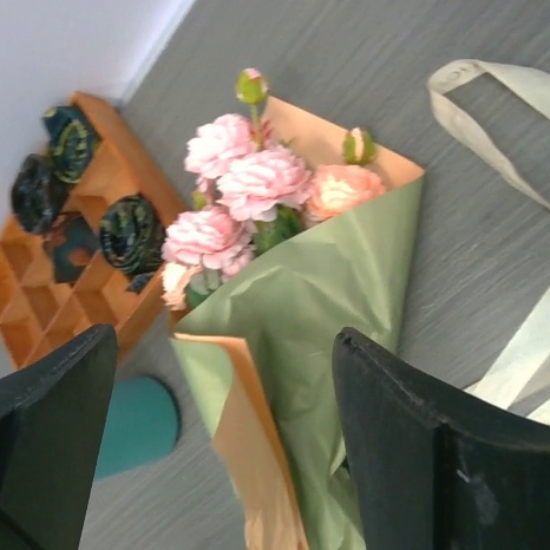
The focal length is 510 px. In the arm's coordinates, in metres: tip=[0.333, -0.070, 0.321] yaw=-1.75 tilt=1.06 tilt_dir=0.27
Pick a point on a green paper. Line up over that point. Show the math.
Green paper: pixel (326, 283)
Going straight down, the gripper lands at: (472, 305)
Error right in the picture ~ -0.084 m
Error up in the picture ~ 0.017 m
Picture right, in the arm's axes = (cos(yaw), sin(yaw)) = (cos(-1.75), sin(-1.75)) = (-0.178, -0.984)
Picture up, in the arm's axes = (-sin(yaw), cos(yaw)) = (0.984, -0.178)
Move = error right * picture right + error up * picture up = -0.084 * (-0.178, -0.984) + 0.017 * (0.984, -0.178) = (0.032, 0.080) m
Goal = tip + move = (0.333, -0.070) + (0.032, 0.080) = (0.365, 0.010) m
Distance to move = sqrt(0.032**2 + 0.080**2) = 0.086 m
Lined up already (within 0.02 m)? 0.086 >= 0.02, so no
